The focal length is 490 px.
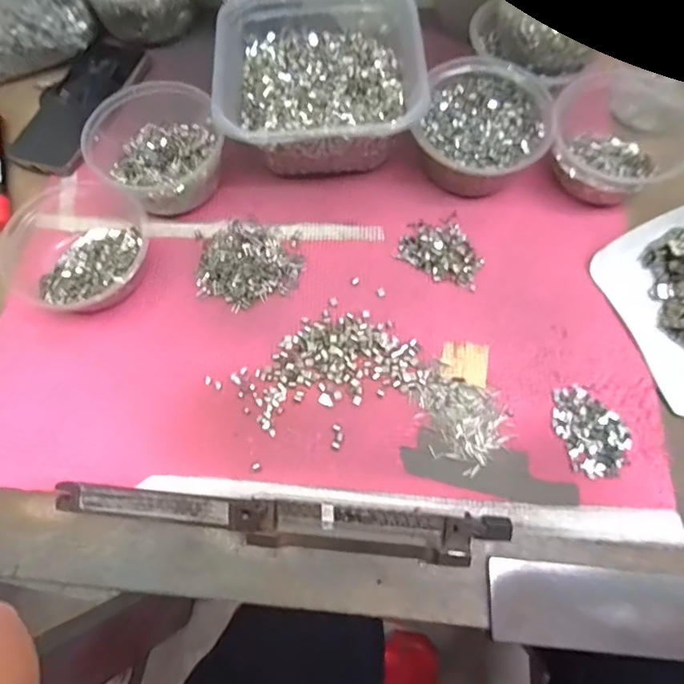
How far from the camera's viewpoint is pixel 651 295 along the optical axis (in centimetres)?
39.6

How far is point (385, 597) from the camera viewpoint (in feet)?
1.08

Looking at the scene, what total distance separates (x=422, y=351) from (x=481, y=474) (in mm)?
101

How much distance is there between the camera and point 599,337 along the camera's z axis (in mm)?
383

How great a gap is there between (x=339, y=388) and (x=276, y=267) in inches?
4.66

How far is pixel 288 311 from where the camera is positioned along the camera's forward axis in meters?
0.40

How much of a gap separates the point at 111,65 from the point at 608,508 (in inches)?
25.18

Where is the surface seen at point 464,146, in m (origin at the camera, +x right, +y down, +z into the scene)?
(0.101, -0.160, 0.402)

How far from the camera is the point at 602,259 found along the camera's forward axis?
399 mm

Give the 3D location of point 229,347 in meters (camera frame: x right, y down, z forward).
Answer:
(-0.090, 0.004, 0.392)

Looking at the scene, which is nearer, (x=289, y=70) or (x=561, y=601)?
(x=561, y=601)

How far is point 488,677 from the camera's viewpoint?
907 mm

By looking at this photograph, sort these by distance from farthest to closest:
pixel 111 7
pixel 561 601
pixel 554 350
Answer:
1. pixel 111 7
2. pixel 554 350
3. pixel 561 601

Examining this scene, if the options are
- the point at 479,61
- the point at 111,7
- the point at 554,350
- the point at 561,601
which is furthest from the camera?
the point at 111,7

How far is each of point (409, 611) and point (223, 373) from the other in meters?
0.21

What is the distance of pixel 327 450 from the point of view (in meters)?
0.36

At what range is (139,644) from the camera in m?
0.78

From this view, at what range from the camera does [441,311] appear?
1.306 feet

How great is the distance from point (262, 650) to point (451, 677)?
59.0 centimetres

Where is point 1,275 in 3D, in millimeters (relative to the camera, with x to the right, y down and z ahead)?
(-293, -57, 420)

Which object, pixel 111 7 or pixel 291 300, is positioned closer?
pixel 291 300

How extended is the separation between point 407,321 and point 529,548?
7.29 inches

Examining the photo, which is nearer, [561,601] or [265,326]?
[561,601]
